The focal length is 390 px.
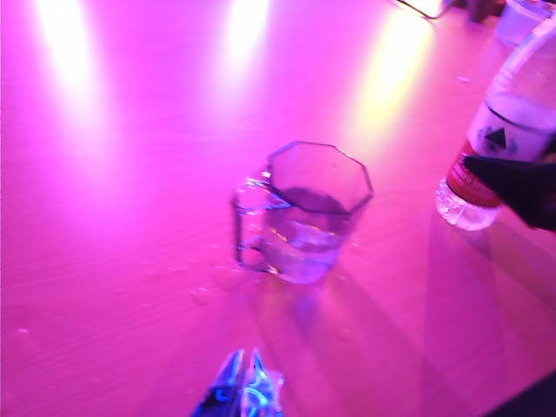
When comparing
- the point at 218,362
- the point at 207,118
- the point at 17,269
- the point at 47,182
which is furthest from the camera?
the point at 207,118

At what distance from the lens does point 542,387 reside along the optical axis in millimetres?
321

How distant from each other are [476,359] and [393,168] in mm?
241

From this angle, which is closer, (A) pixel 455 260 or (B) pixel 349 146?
(A) pixel 455 260

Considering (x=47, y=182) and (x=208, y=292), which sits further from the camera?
(x=47, y=182)

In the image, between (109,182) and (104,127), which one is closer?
(109,182)

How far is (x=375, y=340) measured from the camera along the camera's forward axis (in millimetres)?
325

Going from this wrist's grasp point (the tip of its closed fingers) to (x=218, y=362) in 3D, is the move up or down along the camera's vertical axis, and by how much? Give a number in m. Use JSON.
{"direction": "down", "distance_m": 0.075}

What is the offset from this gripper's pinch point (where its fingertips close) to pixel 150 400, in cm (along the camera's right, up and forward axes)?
(-8.1, -9.0, 17.1)

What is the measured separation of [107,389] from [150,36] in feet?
1.75

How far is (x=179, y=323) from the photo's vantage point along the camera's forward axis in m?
0.30

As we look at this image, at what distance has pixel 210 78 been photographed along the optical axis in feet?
1.84

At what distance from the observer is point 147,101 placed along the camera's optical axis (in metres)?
0.50

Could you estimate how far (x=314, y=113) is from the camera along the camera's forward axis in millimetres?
547

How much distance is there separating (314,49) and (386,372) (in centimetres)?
55.4

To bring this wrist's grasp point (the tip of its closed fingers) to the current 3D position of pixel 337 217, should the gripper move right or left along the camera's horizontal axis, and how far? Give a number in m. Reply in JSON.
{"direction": "right", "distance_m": 0.045}

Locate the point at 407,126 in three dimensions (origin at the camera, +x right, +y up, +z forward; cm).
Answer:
(17.4, 11.9, 56.7)

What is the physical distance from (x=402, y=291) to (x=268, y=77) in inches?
14.96

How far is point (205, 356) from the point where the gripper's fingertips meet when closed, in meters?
0.21

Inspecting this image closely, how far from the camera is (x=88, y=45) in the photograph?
22.16 inches

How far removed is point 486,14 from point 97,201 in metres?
1.00

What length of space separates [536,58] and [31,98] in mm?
524

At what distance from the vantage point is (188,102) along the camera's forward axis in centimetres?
51.2

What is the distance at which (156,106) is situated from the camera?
0.49m

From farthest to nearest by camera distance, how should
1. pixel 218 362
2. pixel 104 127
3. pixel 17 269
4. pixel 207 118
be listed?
pixel 207 118, pixel 104 127, pixel 17 269, pixel 218 362

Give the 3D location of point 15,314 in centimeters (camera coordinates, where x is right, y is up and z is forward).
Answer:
(-19.7, -7.7, 28.9)

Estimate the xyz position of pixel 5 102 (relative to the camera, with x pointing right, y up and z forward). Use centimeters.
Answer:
(-31.8, 12.1, 44.8)
